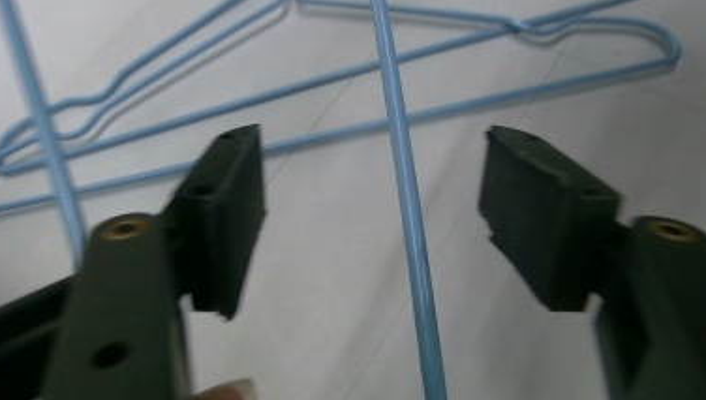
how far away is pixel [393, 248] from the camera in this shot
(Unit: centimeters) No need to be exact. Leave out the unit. 19
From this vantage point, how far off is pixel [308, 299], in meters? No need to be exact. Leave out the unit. 0.19
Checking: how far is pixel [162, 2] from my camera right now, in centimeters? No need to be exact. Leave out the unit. 27
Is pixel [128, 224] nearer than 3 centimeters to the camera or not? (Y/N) N
